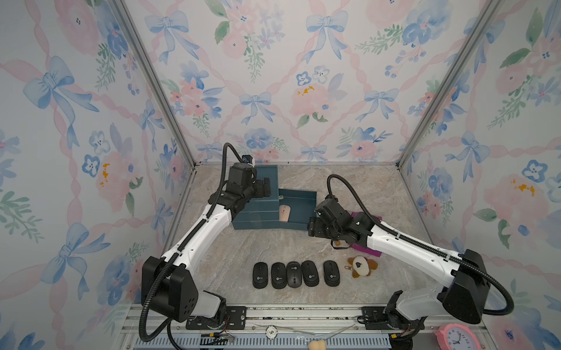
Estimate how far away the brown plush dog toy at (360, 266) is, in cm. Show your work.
Actual size ≈ 8.4 cm
Endpoints: (352, 273), (367, 258)
Size in pixels = √((367 − 352)² + (273 − 258)²) = 21 px
Focal length ≈ 220 px
Depth = focal length × actual size / size in pixels = 220 × 8.4 / 21 = 88.0 cm
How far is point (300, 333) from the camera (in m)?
0.728
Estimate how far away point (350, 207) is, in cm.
105.7
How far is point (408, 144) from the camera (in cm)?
115.7
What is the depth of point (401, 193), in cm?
111.2
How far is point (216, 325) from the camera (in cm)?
68.1
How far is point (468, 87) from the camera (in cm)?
81.4
